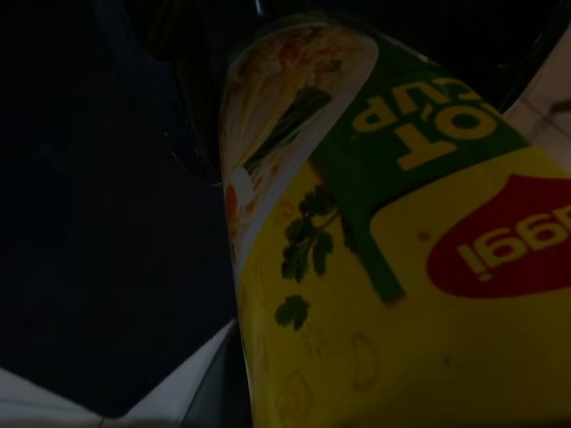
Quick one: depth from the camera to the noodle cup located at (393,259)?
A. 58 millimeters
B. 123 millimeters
A. 58 millimeters
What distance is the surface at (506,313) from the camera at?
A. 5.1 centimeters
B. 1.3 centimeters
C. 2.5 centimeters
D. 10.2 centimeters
A. 5.1 centimeters
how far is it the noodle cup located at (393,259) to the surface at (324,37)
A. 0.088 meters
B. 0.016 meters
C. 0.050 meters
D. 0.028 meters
C. 0.050 meters
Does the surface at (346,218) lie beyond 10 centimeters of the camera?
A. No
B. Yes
A. No
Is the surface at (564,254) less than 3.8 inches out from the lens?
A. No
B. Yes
B. Yes
